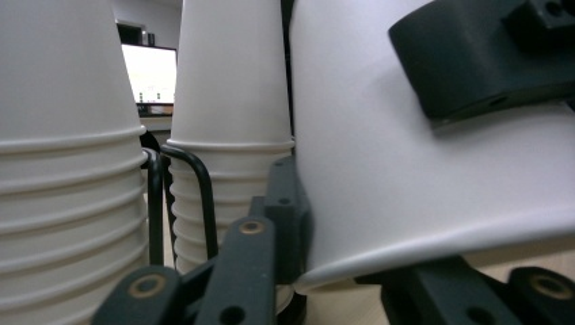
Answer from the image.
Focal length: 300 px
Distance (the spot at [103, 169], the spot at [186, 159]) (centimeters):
4.7
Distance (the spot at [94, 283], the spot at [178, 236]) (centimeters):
6.4
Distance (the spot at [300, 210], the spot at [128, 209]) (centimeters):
9.4
